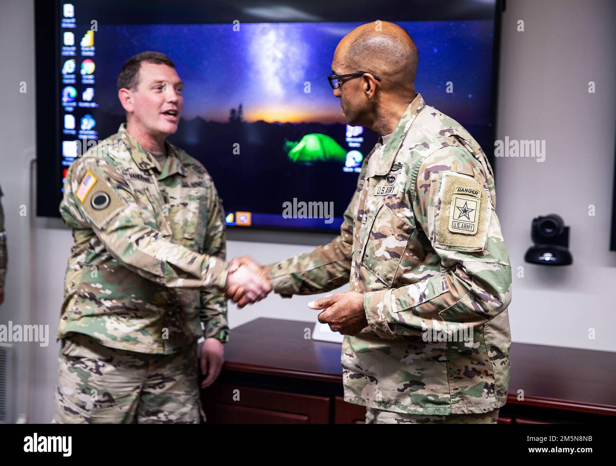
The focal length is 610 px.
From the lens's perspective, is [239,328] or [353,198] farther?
[239,328]

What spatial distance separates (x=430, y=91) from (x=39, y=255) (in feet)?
7.26

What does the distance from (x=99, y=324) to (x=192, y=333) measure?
31 centimetres

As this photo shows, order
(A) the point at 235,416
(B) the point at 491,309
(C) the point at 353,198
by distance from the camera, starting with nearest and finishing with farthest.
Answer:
(B) the point at 491,309 → (C) the point at 353,198 → (A) the point at 235,416

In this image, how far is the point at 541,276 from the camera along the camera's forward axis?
254 centimetres

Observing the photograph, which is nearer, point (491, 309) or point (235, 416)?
point (491, 309)

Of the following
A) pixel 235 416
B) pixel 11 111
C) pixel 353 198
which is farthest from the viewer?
pixel 11 111

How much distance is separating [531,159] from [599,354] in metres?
0.83

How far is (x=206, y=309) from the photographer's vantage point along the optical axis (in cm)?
219

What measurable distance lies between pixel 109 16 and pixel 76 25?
188mm

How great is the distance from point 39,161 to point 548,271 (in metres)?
2.50

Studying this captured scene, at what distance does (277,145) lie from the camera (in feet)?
9.15

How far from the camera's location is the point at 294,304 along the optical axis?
2.88 meters

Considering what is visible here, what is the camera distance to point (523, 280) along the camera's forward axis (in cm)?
257

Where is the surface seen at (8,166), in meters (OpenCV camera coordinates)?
(-1.60, -0.35, 3.26)

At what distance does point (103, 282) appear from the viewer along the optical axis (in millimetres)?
1964

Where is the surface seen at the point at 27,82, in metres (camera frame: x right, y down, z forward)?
(-1.46, -0.79, 3.18)

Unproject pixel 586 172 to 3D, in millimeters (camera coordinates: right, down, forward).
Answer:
(1117, -244, 2441)

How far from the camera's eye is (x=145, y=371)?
1.99m

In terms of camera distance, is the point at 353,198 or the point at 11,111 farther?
the point at 11,111

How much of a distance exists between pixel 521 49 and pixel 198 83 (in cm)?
144

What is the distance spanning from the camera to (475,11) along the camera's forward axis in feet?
8.02

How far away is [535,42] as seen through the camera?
246 centimetres
